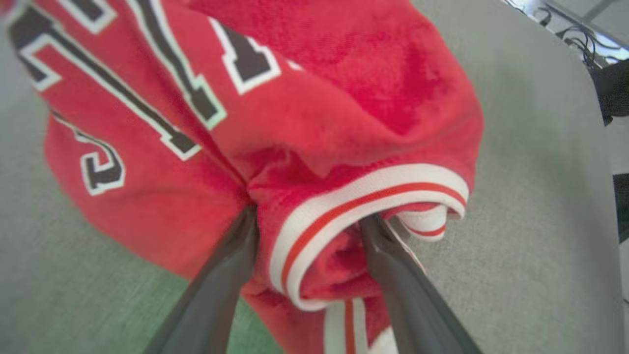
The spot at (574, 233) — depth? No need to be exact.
0.20 m.
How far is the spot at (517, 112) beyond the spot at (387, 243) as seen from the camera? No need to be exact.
0.16 m.
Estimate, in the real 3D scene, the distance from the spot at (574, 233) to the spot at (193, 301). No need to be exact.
0.29 m.
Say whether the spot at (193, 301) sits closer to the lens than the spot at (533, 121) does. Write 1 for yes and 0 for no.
1
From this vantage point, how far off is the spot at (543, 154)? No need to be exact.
0.22 m.
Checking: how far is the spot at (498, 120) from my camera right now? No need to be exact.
0.22 m.
